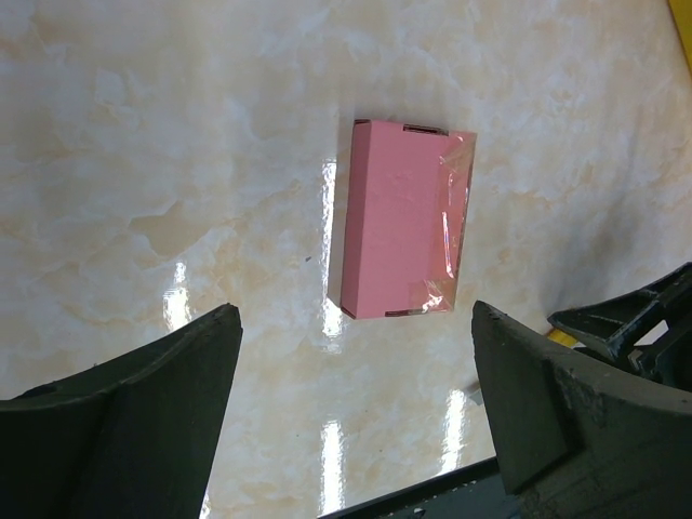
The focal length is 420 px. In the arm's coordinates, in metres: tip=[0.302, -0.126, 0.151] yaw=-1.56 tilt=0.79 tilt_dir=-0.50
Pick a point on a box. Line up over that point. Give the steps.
Box: at (409, 183)
Where the gripper would land: (262, 251)
Error right in the picture ≈ 0.090 m
Error up in the picture ≈ 0.042 m
Picture right, in the arm's axes = (cos(yaw), sin(yaw)) = (cos(-1.56), sin(-1.56)) = (0.011, -1.000)
Picture up, in the arm's axes = (-sin(yaw), cos(yaw)) = (1.000, 0.011)
Move = error right × picture right + error up × picture up = 0.090 × (0.011, -1.000) + 0.042 × (1.000, 0.011) = (0.043, -0.090) m
New position = tip + move = (0.302, -0.126) + (0.043, -0.090) = (0.345, -0.216) m
Distance to move = √(0.043² + (-0.090)²) = 0.100 m
Lined up before the move (within 0.02 m)? 0.100 ≥ 0.02, so no
